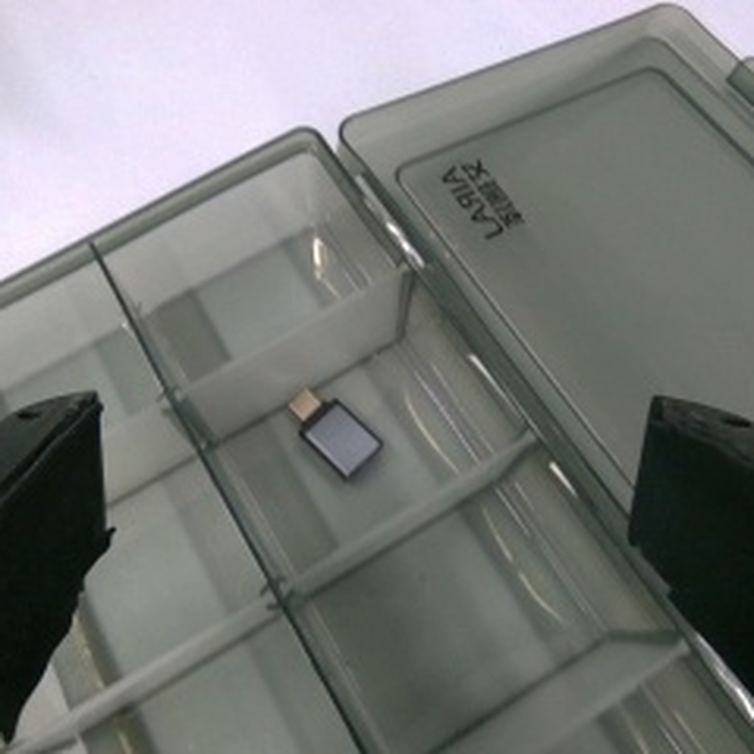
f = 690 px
Q1. To get to the small grey USB adapter in this view, which way must the box at <582, 237> slide, left or right?
A1. Left

Q2. To put the small grey USB adapter at the box at <582, 237>, which way in the frame must it move? Answer with up or down.
A2. Up

